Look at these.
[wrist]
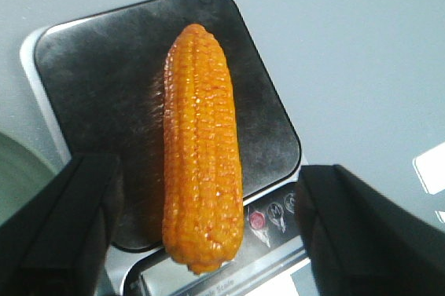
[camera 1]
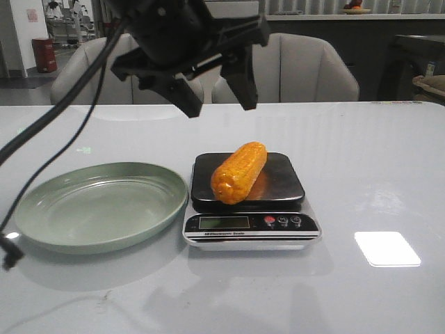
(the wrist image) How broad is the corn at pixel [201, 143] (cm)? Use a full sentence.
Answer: The physical width of the corn at pixel [201, 143] comes out to 3.9 cm.
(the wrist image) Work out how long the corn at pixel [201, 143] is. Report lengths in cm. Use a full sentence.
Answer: The physical length of the corn at pixel [201, 143] comes to roughly 13.3 cm.
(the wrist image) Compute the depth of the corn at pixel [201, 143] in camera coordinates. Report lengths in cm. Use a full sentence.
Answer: The distance from the camera to the corn at pixel [201, 143] comes out to 19.6 cm.
